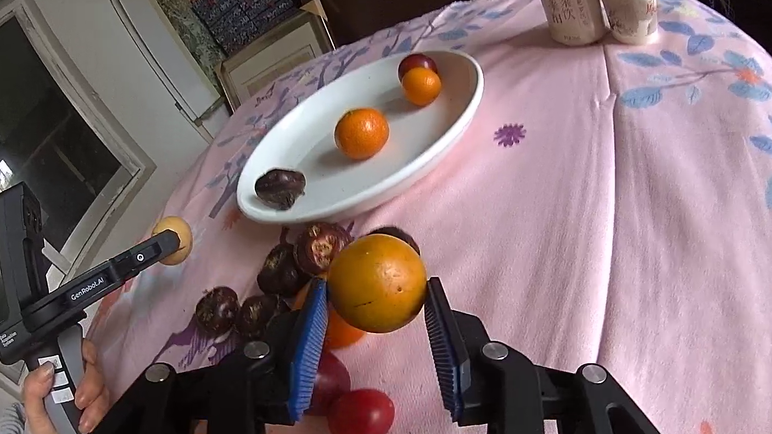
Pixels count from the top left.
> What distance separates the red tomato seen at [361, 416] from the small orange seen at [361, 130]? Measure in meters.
Around 0.209 meters, point to point.
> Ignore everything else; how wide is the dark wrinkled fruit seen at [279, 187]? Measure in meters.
0.034 meters, roughly.
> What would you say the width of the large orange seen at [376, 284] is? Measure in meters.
About 0.034 meters, judging by the image.
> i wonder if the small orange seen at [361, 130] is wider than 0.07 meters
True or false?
false
